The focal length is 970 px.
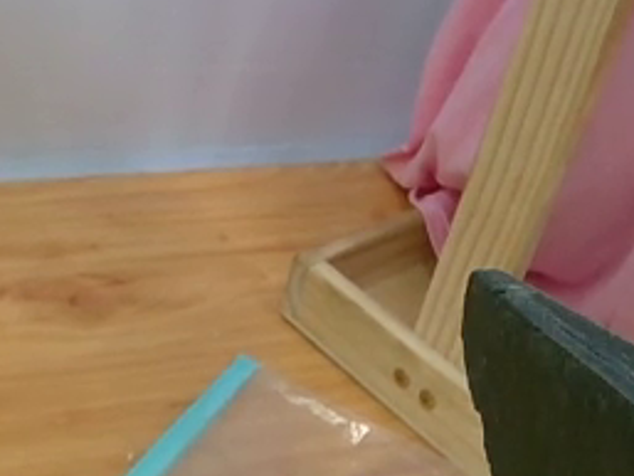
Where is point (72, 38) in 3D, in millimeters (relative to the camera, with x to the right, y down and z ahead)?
(-191, -156, 729)

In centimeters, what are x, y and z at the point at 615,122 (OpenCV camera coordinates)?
(16.0, -6.4, 54.6)

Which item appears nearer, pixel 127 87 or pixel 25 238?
pixel 25 238

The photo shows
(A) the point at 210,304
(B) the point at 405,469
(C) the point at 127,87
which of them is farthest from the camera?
(C) the point at 127,87

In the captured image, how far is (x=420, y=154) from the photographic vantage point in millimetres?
775

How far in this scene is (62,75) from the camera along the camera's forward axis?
0.744 m

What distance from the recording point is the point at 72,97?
76.0 centimetres

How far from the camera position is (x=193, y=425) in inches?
22.88

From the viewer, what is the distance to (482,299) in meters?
0.147

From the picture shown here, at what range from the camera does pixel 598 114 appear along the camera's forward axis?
54.4 centimetres

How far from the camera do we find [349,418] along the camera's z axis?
24.61 inches

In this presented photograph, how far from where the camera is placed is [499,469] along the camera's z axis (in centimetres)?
13.9

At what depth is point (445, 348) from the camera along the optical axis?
0.617 metres

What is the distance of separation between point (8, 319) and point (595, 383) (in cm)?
56.7

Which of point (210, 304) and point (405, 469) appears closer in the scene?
point (405, 469)

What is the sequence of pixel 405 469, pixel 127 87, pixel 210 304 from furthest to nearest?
pixel 127 87 → pixel 210 304 → pixel 405 469

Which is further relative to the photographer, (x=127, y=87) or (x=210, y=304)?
(x=127, y=87)

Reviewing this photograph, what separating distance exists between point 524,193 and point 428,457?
0.627 feet

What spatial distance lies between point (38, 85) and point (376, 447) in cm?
37.9

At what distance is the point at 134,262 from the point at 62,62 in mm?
173

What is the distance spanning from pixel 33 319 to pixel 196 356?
11.1cm

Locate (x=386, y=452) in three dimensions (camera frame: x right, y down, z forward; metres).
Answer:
(0.040, 0.129, 0.608)

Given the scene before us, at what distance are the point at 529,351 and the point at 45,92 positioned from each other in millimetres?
678
